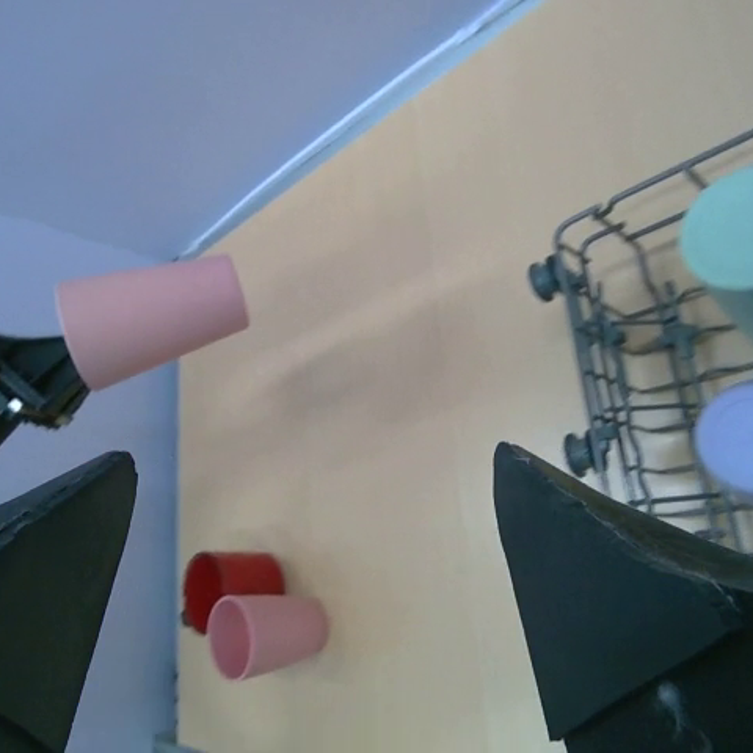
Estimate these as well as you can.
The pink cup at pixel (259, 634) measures 0.075 m across.
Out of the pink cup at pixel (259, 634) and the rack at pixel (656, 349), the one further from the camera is the pink cup.
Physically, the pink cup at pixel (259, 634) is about 0.118 m in length.
